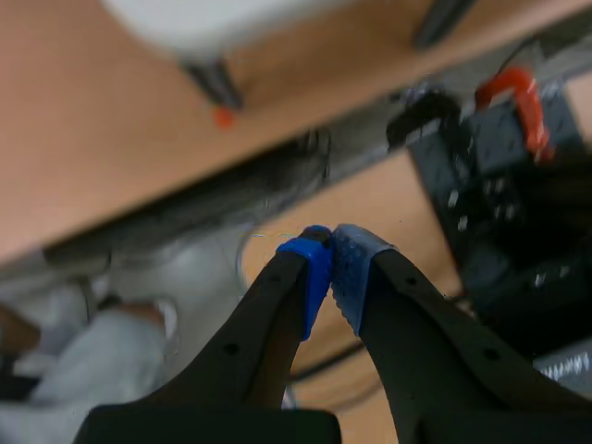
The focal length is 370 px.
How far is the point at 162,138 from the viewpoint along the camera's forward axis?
0.417 meters

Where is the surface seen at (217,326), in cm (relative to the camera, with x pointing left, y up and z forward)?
(25.1, -29.8, 112.0)

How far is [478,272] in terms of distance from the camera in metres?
0.418

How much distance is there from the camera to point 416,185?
16.66 inches

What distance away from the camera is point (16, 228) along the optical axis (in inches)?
17.25

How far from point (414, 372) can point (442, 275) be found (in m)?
0.372

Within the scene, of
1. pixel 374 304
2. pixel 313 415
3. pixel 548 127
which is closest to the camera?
pixel 313 415

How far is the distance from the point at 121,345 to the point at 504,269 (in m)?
0.633

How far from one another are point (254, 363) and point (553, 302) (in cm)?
46.6

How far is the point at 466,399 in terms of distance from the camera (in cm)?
6.4

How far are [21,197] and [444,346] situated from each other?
1.703 feet

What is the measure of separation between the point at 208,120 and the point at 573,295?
463 millimetres

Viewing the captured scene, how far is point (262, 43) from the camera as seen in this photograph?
0.393 meters

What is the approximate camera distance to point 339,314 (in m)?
0.430

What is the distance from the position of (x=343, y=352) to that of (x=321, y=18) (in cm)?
36.7

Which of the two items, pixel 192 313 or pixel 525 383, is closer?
pixel 525 383

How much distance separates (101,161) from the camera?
1.392 feet

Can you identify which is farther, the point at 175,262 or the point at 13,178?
the point at 175,262

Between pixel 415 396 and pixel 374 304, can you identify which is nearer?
pixel 415 396

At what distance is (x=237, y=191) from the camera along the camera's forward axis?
0.671 metres

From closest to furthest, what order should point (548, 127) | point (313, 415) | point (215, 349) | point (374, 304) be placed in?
point (313, 415), point (215, 349), point (374, 304), point (548, 127)

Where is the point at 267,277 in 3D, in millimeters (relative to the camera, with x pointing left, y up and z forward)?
(8, -12, 93)

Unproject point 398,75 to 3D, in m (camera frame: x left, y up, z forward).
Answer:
(-0.105, 0.164, 0.385)
